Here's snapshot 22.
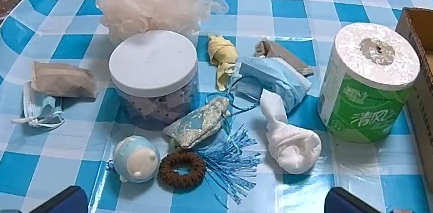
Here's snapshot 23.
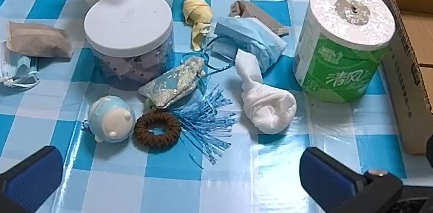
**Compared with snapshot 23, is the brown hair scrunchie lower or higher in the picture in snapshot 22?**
Lower.

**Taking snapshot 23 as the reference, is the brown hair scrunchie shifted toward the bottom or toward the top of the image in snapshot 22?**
Toward the bottom.

